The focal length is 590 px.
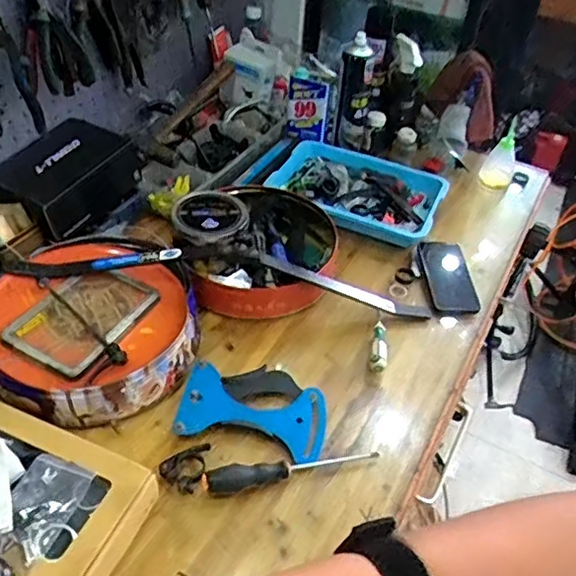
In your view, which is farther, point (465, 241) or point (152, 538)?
point (465, 241)

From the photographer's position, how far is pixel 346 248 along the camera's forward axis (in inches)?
42.35

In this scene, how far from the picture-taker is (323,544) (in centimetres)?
69.8

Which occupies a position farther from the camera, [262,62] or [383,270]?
[262,62]

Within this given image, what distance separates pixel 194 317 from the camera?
849mm

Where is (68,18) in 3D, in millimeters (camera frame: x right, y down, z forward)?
(-347, -426, 939)

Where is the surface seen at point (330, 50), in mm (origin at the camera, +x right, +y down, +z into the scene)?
(104, -576, 1443)

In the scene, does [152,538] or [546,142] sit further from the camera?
[546,142]

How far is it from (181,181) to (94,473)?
1.998ft

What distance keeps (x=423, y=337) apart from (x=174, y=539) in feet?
1.600

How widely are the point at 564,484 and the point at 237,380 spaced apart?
1.344 meters

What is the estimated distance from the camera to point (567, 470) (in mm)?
1770

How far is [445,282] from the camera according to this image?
100.9 centimetres

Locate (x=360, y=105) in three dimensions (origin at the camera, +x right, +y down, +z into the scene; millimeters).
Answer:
(142, -360, 1168)

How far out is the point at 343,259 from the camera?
1.071m

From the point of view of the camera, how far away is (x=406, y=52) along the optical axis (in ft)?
3.936

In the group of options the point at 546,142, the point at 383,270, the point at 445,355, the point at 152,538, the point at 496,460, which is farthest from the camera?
the point at 546,142

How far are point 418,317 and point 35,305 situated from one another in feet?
1.898

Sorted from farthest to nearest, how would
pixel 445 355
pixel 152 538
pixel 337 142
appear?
pixel 337 142 → pixel 445 355 → pixel 152 538

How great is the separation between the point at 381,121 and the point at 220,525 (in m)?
0.884

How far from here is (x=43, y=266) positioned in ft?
2.851

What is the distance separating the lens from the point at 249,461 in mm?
761

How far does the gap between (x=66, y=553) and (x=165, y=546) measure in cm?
10.8
